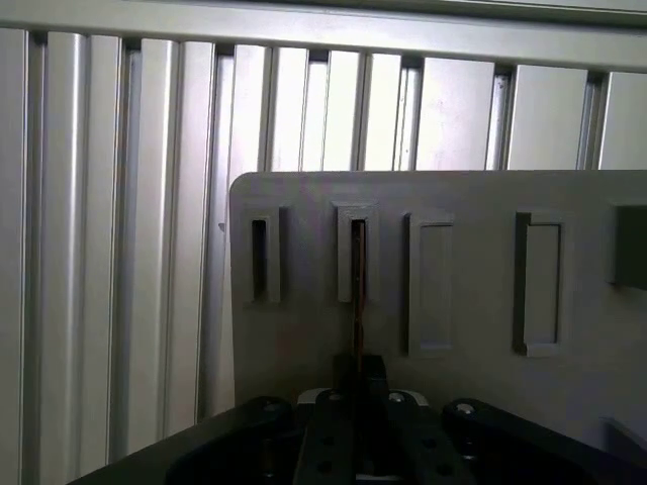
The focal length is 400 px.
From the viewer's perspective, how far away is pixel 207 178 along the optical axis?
171mm

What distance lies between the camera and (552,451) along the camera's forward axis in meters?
0.088

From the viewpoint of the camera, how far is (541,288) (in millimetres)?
161

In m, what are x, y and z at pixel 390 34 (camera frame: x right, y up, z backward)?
(0.028, 0.088, -0.166)

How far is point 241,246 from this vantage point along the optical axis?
0.158m

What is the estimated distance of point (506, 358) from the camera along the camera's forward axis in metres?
0.168

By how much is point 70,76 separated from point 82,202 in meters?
0.054

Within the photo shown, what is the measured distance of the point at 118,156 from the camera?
171 mm

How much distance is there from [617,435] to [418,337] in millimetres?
97

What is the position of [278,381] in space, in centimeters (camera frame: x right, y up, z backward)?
(-1.9, -5.7, -16.8)

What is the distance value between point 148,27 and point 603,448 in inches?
10.42

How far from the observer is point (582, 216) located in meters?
0.163

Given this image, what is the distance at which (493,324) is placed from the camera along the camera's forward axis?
0.167 metres

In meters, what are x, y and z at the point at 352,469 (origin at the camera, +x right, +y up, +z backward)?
(0.006, -0.045, -0.080)

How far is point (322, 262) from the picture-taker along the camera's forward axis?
0.164 m

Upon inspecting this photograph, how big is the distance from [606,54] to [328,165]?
126 millimetres
